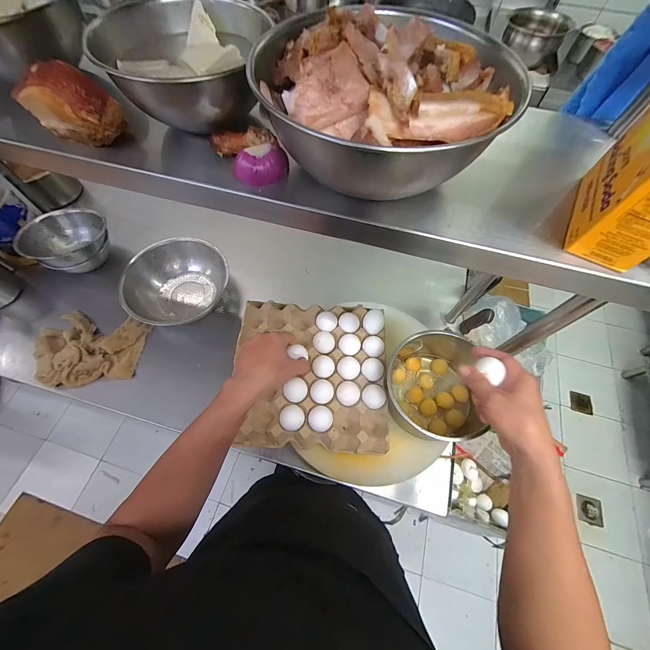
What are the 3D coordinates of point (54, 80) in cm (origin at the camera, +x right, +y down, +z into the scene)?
(-24.8, -22.5, 26.6)

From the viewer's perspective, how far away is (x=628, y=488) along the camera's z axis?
1.345 metres

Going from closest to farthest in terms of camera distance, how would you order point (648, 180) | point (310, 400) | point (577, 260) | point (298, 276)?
point (648, 180)
point (577, 260)
point (310, 400)
point (298, 276)

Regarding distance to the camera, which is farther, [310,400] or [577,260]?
[310,400]

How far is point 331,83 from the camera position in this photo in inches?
8.17

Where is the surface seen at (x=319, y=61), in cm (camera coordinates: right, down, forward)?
(-0.4, -19.0, 20.9)

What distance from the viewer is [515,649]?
297mm

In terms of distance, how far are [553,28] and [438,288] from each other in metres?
1.615

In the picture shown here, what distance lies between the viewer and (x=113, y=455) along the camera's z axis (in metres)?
1.420

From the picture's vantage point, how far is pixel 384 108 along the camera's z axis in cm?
19.5

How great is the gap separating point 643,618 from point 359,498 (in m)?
1.416

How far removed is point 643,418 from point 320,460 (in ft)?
6.145

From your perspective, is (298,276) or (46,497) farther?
(46,497)

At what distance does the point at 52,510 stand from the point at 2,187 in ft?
4.477

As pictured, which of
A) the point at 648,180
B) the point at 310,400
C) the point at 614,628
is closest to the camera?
the point at 648,180

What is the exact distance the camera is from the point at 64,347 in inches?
27.05

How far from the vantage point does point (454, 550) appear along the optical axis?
1.179m

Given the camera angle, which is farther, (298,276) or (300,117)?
(298,276)

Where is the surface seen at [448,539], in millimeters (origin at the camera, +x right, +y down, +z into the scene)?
(513, 893, 1206)

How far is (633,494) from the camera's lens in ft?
4.371

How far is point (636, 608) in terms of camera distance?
1.161 metres

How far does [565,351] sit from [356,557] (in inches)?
80.09

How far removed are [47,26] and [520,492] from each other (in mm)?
737
